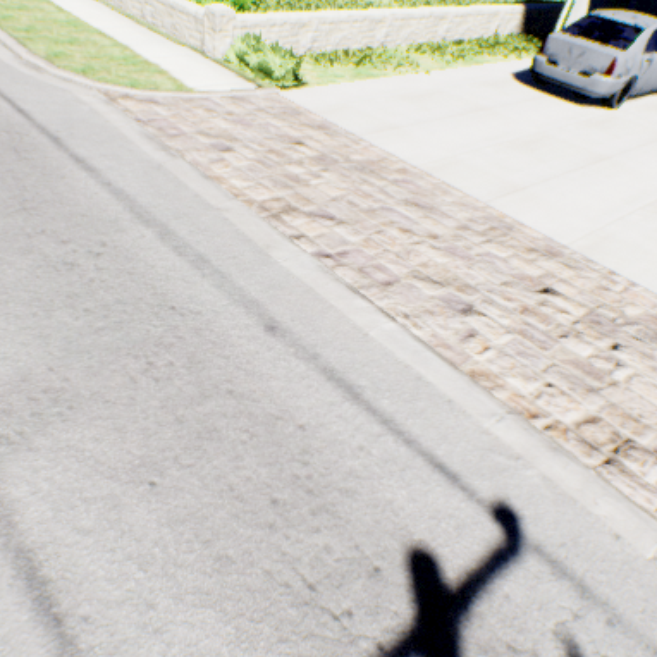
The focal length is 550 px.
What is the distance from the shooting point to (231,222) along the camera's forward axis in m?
6.38

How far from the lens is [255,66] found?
10525mm

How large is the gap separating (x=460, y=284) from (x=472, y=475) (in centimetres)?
251

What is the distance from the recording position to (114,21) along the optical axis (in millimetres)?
12032

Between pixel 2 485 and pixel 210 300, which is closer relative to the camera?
pixel 2 485

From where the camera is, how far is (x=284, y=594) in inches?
128

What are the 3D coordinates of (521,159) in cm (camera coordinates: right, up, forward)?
(314, 282, 974)

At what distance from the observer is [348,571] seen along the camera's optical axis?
11.3 ft

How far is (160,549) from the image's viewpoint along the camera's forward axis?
10.7 feet

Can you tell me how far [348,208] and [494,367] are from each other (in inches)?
113

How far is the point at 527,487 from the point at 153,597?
2.76 meters

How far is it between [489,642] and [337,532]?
1.04m

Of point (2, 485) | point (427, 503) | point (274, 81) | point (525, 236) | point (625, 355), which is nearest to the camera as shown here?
point (2, 485)

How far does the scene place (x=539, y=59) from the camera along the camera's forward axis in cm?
1289

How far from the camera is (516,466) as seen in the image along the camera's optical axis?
4.41 meters

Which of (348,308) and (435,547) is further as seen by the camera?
(348,308)

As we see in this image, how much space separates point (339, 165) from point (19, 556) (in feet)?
21.6

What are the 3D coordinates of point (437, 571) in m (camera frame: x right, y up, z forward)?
(0.66, -1.54, 3.59)

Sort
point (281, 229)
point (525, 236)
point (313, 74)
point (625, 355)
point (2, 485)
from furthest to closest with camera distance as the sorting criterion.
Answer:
point (313, 74) > point (525, 236) > point (281, 229) > point (625, 355) > point (2, 485)

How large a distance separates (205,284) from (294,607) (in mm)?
3183

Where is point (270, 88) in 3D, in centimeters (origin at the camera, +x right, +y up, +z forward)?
(-113, 446, 1022)

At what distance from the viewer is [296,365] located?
4770 mm

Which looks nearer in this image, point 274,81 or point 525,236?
point 525,236
